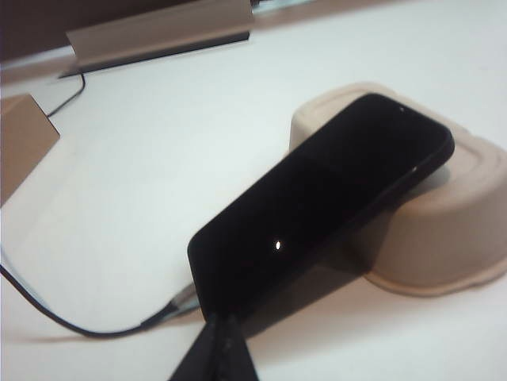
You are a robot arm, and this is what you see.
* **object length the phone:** 163 millimetres
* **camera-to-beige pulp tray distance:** 194 millimetres
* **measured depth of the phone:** 203 millimetres
